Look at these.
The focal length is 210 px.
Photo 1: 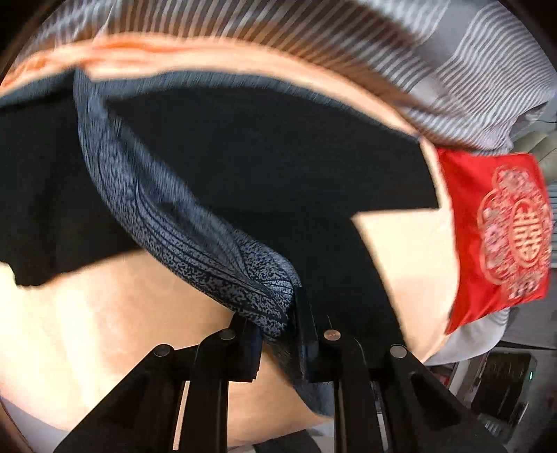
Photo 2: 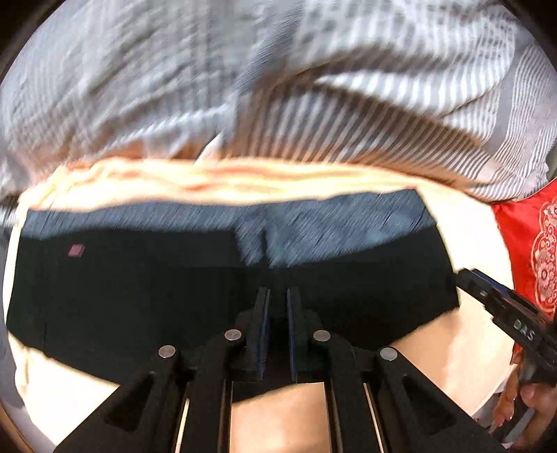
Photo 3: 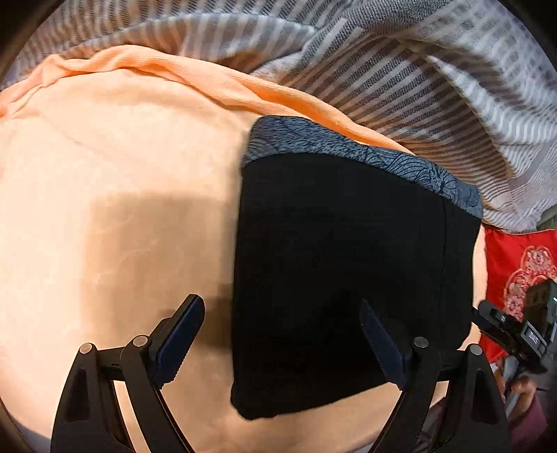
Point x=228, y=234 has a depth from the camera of 14.8 cm.
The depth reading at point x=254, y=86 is 14.5 cm.
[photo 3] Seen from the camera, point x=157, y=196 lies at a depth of 12.5 cm.
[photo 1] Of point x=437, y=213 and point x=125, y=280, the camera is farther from point x=437, y=213.
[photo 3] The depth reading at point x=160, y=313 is 12.8 cm.
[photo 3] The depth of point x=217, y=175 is 14.3 cm.
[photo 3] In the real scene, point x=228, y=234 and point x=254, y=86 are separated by 12.3 cm, point to point.
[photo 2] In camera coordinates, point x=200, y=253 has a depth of 15.9 cm.
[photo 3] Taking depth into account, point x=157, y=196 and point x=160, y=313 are 8.0 cm apart.
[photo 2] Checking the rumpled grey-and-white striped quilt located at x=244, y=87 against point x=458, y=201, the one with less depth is the rumpled grey-and-white striped quilt located at x=244, y=87.
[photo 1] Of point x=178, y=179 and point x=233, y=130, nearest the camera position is point x=178, y=179.
